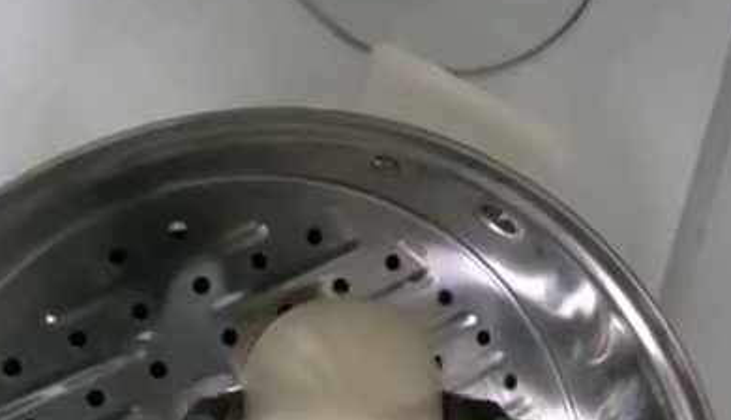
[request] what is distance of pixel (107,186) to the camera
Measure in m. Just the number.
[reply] 0.178
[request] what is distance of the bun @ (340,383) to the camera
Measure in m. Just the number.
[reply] 0.224
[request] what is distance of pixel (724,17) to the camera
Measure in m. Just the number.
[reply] 0.542
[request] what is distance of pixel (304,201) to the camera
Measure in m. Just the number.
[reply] 0.251
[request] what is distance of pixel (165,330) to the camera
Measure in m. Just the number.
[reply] 0.227
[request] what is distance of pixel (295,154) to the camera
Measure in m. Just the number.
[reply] 0.207
